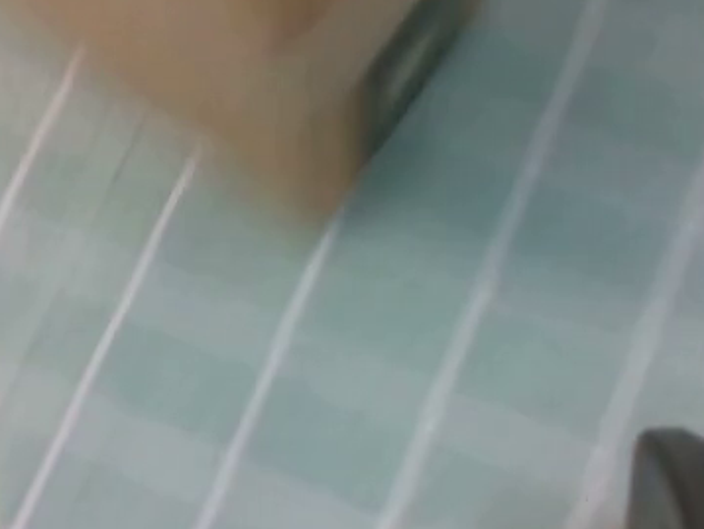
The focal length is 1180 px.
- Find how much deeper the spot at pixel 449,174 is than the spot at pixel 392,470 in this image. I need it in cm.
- 5.1 cm
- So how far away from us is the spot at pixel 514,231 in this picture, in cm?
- 37.1 cm
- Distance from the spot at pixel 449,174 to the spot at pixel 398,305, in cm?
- 5.1 cm
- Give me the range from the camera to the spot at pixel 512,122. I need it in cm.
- 39.2 cm
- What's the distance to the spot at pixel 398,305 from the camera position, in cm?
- 35.8 cm
